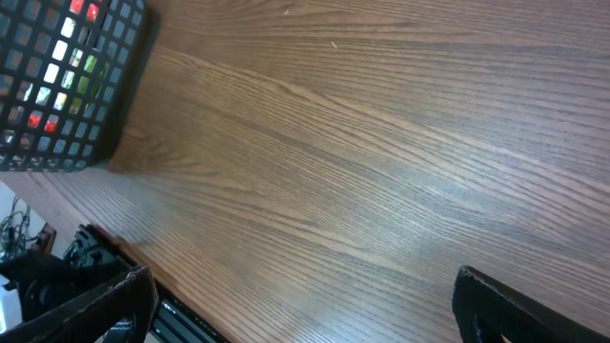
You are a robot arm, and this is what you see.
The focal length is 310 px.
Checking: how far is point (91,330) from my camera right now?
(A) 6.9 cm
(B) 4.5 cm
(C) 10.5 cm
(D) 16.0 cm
A

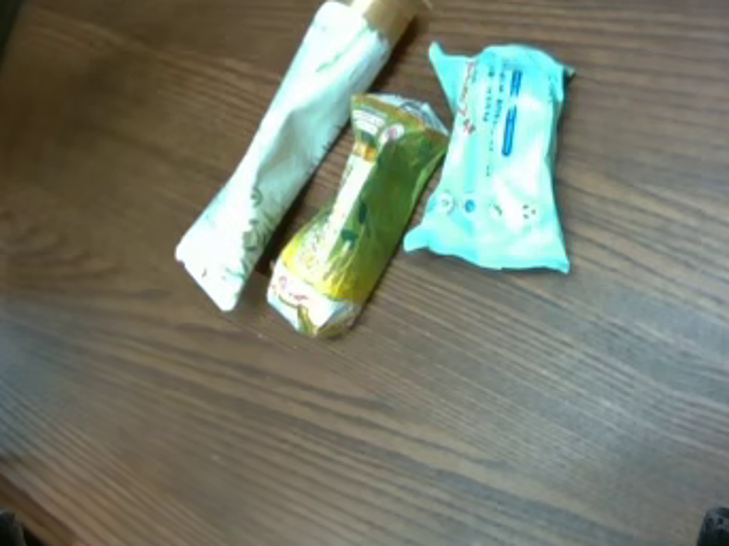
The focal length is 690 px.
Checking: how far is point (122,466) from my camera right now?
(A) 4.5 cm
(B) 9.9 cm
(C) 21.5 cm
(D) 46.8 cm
D

